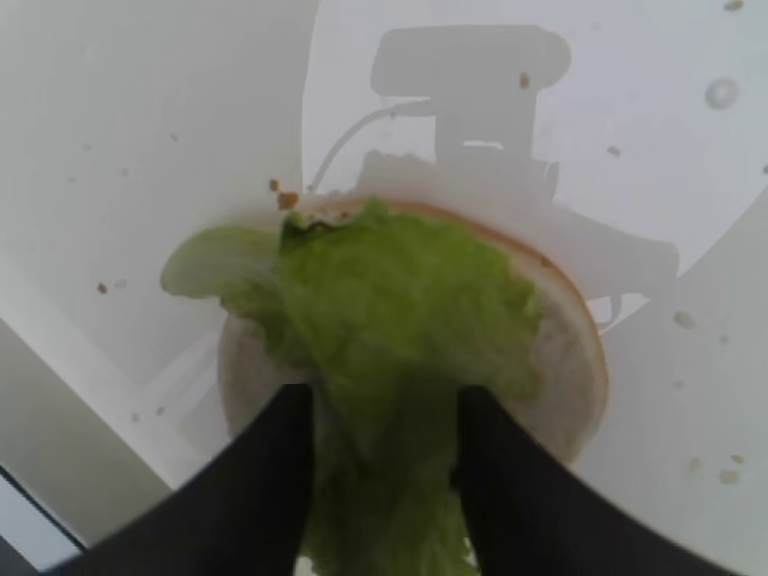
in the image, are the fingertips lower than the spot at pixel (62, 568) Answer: No.
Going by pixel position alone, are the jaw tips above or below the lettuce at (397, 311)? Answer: In the picture, the jaw tips are below the lettuce at (397, 311).
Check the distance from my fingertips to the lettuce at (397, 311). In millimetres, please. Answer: Looks like 27mm.
